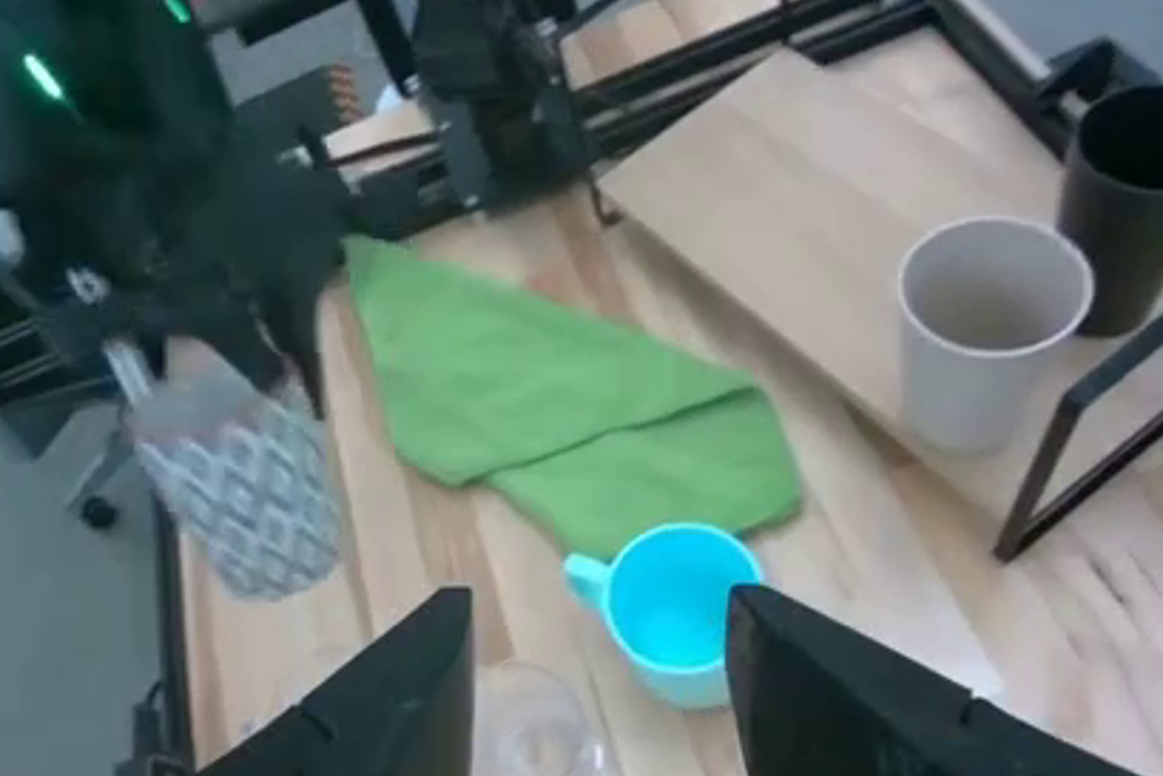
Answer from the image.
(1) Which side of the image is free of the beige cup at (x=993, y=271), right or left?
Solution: left
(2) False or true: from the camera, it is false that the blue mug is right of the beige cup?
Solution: true
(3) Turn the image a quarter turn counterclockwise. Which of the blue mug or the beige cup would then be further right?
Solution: the blue mug
